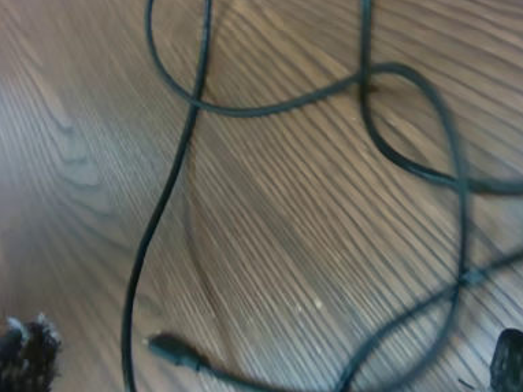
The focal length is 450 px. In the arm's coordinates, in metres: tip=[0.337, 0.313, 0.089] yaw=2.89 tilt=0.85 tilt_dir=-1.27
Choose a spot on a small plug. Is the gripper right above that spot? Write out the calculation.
Small plug: at (166, 346)
Going straight down, the gripper lands at: (408, 330)
Gap right in the picture ≈ -0.128 m
Gap up in the picture ≈ -0.012 m
Picture right, in the arm's axes = (cos(yaw), sin(yaw)) = (cos(2.89), sin(2.89)) = (-0.969, 0.249)
Picture up, in the arm's axes = (-sin(yaw), cos(yaw)) = (-0.249, -0.969)
Move = gap right × picture right + gap up × picture up = -0.128 × (-0.969, 0.249) + (-0.012) × (-0.249, -0.969) = (0.127, -0.020) m
Target = tip + move = (0.337, 0.313) + (0.127, -0.020) = (0.464, 0.293) m
Distance to move = √(0.127² + (-0.020)²) = 0.129 m
Lined up (within 0.02 m)? 0.129 ≥ 0.02, so no
